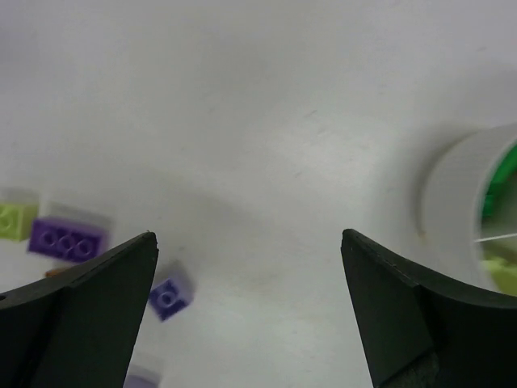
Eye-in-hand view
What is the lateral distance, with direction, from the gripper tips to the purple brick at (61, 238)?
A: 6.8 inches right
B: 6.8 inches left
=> B
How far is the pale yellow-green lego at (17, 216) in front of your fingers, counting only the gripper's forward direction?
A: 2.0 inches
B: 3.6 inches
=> B
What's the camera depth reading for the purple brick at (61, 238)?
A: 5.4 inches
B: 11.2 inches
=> B
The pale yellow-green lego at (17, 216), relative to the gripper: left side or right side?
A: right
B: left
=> B
